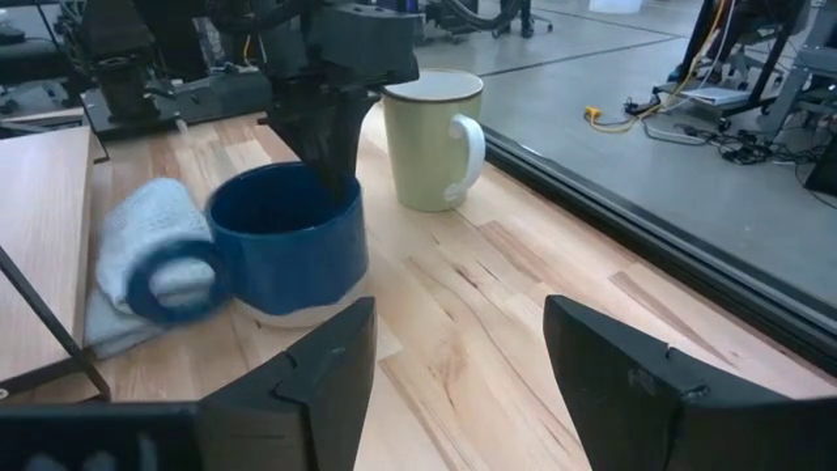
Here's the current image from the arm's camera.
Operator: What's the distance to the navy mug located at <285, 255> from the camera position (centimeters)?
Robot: Estimated at 26.1 cm.
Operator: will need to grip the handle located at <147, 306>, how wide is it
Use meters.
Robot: The handle located at <147, 306>: about 0.063 m.
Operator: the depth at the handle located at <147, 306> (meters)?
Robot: It's about 0.281 m away.
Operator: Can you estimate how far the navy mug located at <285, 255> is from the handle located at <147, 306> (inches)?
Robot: The distance is about 4.2 in.
